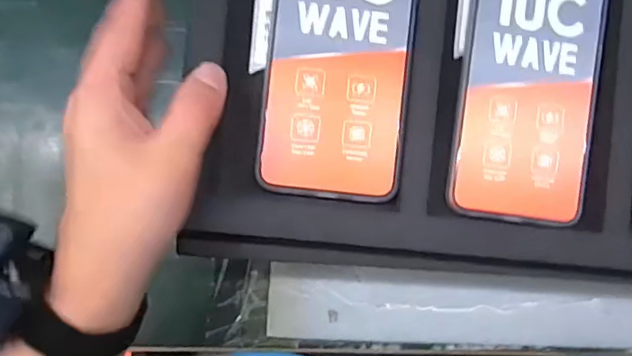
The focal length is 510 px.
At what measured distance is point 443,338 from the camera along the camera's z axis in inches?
15.35

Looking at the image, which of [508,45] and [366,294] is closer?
[508,45]

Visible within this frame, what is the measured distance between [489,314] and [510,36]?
215 mm

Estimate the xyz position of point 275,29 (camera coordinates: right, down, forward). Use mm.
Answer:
(-20, -82, 296)

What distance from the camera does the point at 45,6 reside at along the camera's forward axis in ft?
1.431

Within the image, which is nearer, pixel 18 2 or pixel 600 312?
pixel 600 312

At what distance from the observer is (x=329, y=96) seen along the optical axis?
0.290m

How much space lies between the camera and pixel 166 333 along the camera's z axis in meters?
0.382

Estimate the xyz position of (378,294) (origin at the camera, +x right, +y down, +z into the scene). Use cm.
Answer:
(5.0, 9.1, 39.2)

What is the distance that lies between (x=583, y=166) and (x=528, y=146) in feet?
0.115

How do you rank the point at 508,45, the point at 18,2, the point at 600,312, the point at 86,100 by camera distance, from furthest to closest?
1. the point at 18,2
2. the point at 600,312
3. the point at 508,45
4. the point at 86,100

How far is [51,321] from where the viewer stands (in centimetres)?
24.8

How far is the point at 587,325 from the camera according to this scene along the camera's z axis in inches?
15.06

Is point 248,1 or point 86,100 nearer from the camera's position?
point 86,100

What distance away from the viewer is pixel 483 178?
28.0cm

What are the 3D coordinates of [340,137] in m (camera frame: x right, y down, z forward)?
(0.015, -0.022, 0.288)

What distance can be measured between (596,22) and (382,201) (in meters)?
0.165

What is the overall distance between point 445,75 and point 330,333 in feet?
0.711

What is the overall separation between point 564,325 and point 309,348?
0.208 metres

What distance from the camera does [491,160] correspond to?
0.281m

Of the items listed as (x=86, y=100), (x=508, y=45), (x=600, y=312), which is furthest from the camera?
(x=600, y=312)

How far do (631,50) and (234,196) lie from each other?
0.242 metres

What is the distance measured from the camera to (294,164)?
0.948 ft
